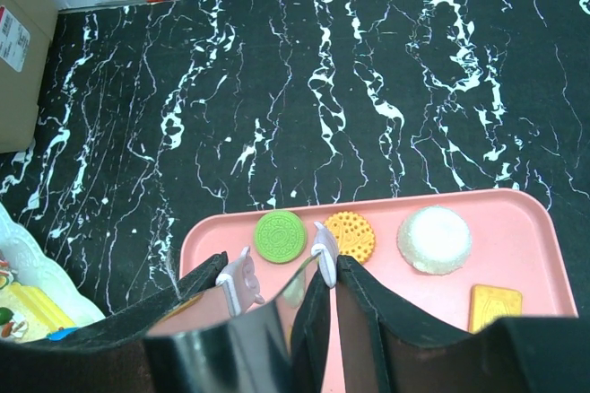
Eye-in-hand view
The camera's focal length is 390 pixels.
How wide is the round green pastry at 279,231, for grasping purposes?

About 0.044m.

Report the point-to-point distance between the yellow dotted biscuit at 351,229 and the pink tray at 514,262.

About 0.132m.

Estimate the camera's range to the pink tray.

About 0.308m.

